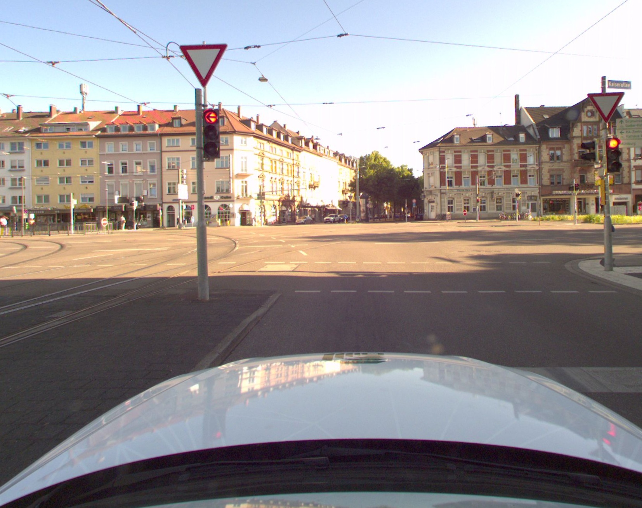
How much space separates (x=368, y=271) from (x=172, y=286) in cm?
429

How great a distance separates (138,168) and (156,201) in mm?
9480

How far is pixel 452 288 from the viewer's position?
7221 mm

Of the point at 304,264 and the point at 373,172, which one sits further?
the point at 373,172

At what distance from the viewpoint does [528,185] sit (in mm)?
53985

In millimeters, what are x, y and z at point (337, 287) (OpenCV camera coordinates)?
(355, 630, 7681)

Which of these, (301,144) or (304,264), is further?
(301,144)

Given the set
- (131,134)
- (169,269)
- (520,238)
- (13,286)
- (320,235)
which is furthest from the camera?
(131,134)

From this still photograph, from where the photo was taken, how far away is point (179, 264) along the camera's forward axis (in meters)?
11.2

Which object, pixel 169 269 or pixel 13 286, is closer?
pixel 13 286

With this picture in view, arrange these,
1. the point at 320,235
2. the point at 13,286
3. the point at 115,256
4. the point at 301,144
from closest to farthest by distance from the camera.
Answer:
the point at 13,286
the point at 115,256
the point at 320,235
the point at 301,144

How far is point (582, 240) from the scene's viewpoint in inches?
633

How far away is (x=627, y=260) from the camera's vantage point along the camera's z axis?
32.0 ft

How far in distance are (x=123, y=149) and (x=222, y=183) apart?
51.4 feet

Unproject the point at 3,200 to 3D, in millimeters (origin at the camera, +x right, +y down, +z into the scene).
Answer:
(-48979, -8518, 61752)

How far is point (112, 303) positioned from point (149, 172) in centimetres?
5951

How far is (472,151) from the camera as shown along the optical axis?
5442cm

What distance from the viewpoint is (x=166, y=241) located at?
20789mm

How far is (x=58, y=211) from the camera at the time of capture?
59803 millimetres

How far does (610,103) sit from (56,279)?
13.6m

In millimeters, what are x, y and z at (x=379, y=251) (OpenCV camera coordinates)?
(2172, -130, 13576)

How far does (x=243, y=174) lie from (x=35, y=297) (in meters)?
53.0

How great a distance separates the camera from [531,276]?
8328 millimetres
